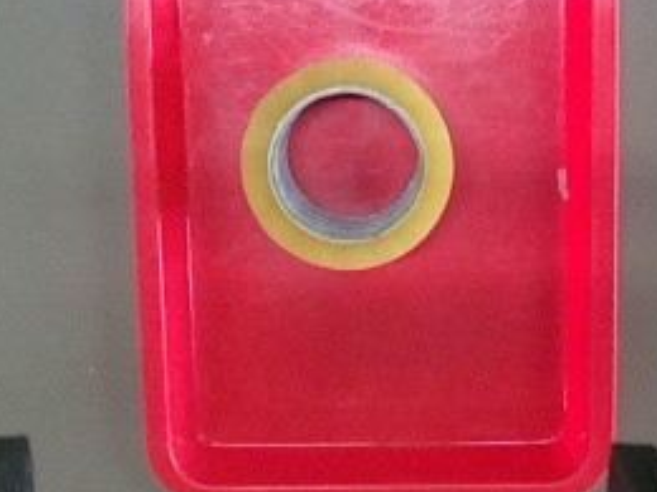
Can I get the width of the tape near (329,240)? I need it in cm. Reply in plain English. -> 11.5 centimetres or so.
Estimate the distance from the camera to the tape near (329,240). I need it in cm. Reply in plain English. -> Estimated at 52.7 centimetres.
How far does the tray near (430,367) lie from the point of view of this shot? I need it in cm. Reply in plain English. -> It's roughly 57.5 centimetres from the lens.
